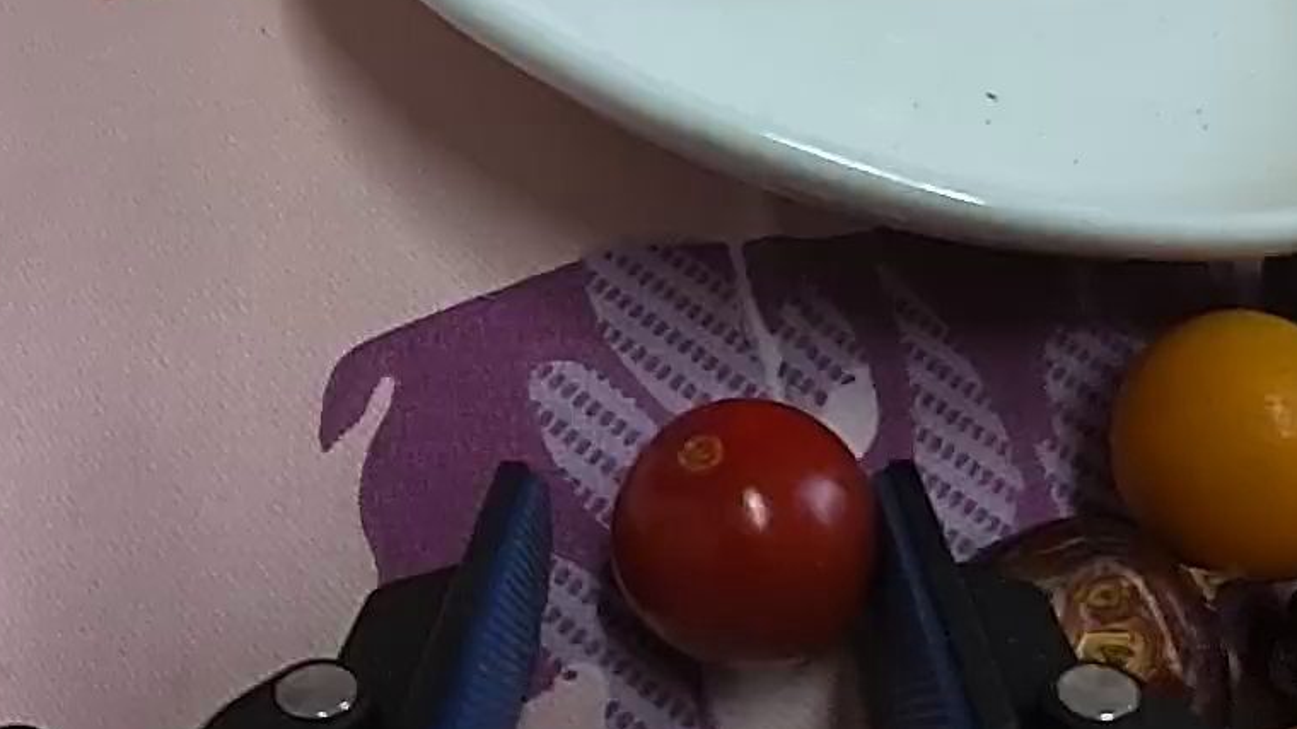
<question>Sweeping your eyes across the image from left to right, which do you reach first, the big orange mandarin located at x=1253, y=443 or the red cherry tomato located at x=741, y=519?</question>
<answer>the red cherry tomato</answer>
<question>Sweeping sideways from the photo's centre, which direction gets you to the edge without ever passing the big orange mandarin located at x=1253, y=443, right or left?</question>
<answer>left</answer>
